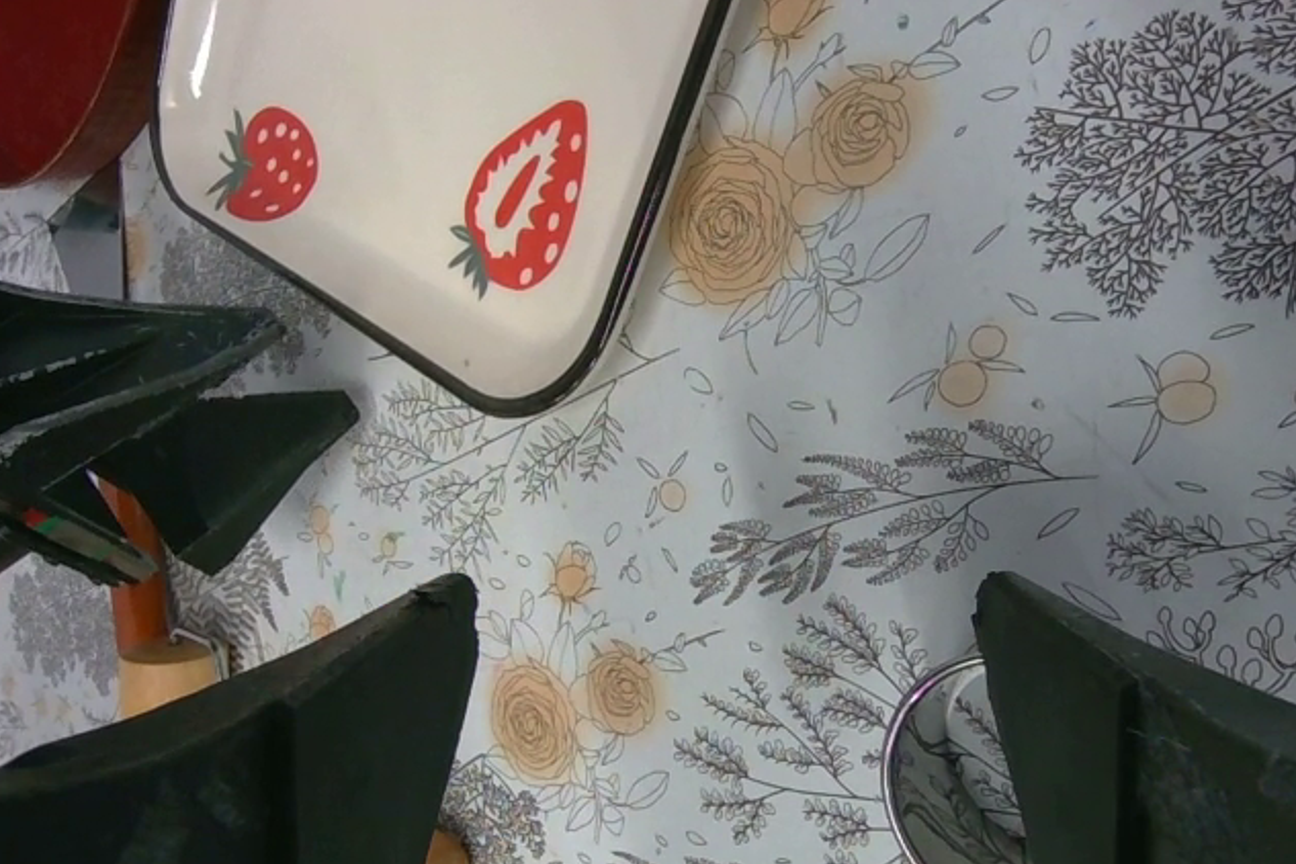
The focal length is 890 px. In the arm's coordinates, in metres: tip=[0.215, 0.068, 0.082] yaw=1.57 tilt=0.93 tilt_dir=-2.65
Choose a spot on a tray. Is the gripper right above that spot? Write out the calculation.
Tray: pixel (424, 134)
Where the gripper would land: (907, 531)
Error right in the picture ~ -0.168 m
Error up in the picture ~ 0.121 m
Picture right, in the arm's axes = (cos(yaw), sin(yaw)) = (cos(1.57), sin(1.57)) = (0.001, 1.000)
Picture up, in the arm's axes = (-sin(yaw), cos(yaw)) = (-1.000, 0.001)
Move = error right * picture right + error up * picture up = -0.168 * (0.001, 1.000) + 0.121 * (-1.000, 0.001) = (-0.121, -0.168) m
Target = tip + move = (0.215, 0.068) + (-0.121, -0.168) = (0.094, -0.100) m
Length of the move = sqrt((-0.121)**2 + (-0.168)**2) = 0.207 m
Lined up (within 0.02 m)? 0.207 >= 0.02, so no
